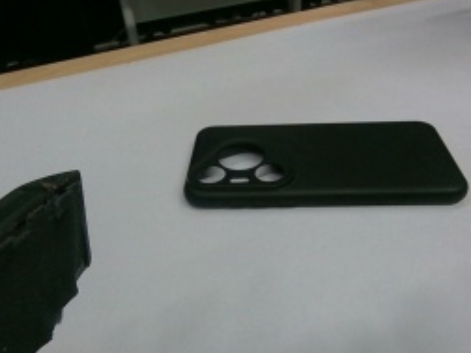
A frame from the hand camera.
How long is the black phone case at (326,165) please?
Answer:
16.1 cm
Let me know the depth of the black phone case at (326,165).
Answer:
24.8 cm
